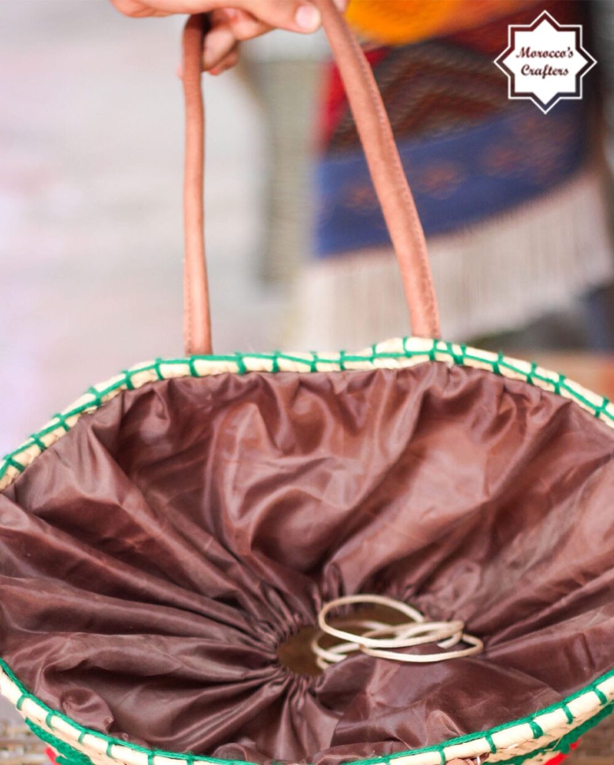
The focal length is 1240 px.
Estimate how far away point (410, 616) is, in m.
0.795
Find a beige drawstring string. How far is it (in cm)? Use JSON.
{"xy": [393, 633], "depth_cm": 79.4}
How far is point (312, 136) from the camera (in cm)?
93.1
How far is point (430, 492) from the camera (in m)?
0.766
